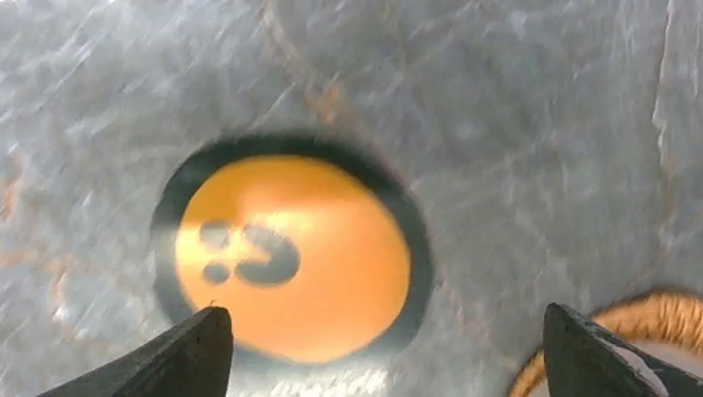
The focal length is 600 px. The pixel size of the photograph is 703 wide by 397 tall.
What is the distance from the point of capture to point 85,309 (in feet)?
0.602

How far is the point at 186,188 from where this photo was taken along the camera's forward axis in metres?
0.172

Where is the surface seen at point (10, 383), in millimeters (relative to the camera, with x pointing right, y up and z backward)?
(-107, -58, -191)

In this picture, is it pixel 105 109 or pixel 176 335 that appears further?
pixel 105 109

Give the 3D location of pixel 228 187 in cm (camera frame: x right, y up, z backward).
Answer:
(-3.5, 0.3, -17.3)

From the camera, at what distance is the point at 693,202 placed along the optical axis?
0.630ft

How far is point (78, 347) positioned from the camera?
189 millimetres

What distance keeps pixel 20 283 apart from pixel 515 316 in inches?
6.09

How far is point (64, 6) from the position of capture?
0.152 meters

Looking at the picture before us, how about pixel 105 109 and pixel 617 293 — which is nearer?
pixel 105 109

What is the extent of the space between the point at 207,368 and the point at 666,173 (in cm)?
15.0

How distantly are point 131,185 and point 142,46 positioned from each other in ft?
0.125

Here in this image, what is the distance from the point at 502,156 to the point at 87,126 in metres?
0.115

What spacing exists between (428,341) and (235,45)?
113 millimetres

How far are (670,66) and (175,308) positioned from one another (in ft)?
0.541

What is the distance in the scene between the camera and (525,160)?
180 millimetres

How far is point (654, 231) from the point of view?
195 mm

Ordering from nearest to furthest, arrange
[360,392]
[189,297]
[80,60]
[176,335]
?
[176,335]
[80,60]
[189,297]
[360,392]

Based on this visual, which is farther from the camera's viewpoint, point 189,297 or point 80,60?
point 189,297

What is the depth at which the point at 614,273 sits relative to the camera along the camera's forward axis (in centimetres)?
20.0

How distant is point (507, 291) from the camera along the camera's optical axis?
0.198m

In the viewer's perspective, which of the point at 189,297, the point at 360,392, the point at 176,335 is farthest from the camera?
the point at 360,392

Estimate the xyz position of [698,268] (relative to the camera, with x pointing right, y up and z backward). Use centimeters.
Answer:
(12.2, -2.4, -20.3)
